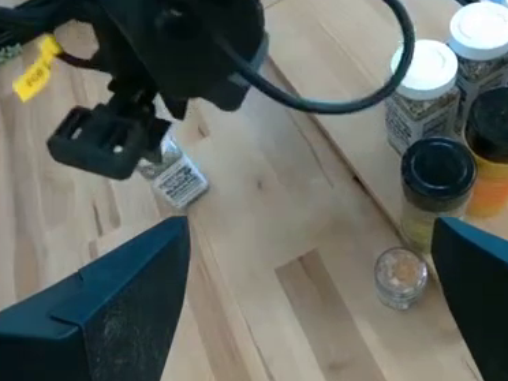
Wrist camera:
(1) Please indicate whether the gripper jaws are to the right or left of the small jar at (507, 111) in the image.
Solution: left
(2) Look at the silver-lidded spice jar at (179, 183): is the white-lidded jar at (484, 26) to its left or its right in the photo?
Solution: right
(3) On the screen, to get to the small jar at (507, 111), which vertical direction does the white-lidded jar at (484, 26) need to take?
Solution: down
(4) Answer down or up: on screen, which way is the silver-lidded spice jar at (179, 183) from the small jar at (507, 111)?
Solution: down
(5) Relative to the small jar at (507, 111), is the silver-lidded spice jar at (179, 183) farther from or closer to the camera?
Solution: farther
